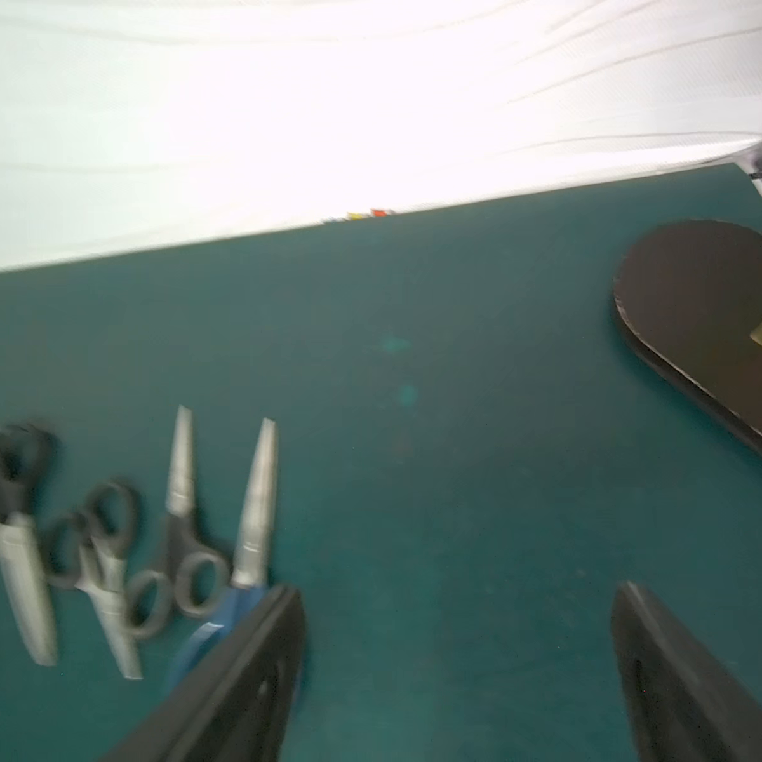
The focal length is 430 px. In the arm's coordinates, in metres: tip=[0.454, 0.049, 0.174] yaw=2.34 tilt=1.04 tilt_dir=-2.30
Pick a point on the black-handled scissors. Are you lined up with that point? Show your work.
Black-handled scissors: at (92, 573)
Where the gripper would land if lowered straight down: (477, 648)
Gap right in the image ~ -0.241 m
Gap up in the image ~ 0.037 m
Image right, in the arm's axes = (cos(yaw), sin(yaw)) = (cos(2.34), sin(2.34)) = (-0.696, 0.718)
Image up, in the arm's axes = (-sin(yaw), cos(yaw)) = (-0.718, -0.696)
Move = gap right * image right + gap up * image up = -0.241 * (-0.696, 0.718) + 0.037 * (-0.718, -0.696) = (0.141, -0.199) m
Target = tip + move = (0.454, 0.049) + (0.141, -0.199) = (0.595, -0.150) m
Distance to move = sqrt(0.141**2 + (-0.199)**2) = 0.244 m
Lined up (within 0.02 m)? 0.244 >= 0.02, so no
